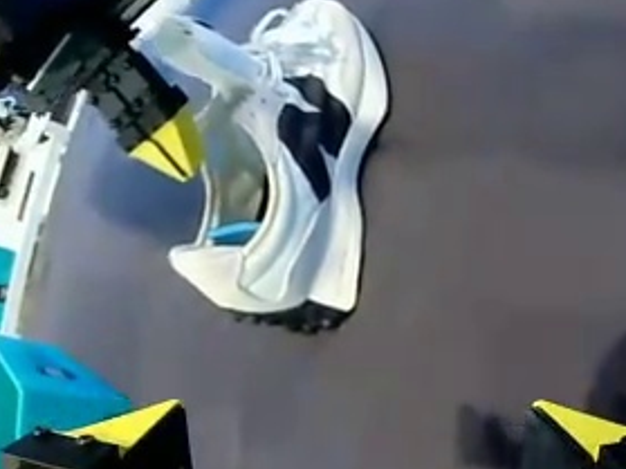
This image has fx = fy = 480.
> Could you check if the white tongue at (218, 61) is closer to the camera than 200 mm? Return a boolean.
false
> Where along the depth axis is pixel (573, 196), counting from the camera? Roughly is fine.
Estimated at 245 mm.
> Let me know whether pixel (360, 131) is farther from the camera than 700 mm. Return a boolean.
false
